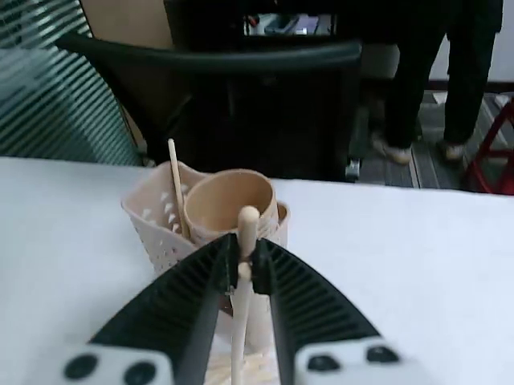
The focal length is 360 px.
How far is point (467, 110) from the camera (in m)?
1.54
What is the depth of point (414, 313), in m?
0.40
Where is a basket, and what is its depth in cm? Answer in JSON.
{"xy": [150, 204], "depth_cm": 36.2}
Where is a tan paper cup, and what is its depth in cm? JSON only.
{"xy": [214, 202], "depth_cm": 32.9}
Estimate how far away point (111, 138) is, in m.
1.23
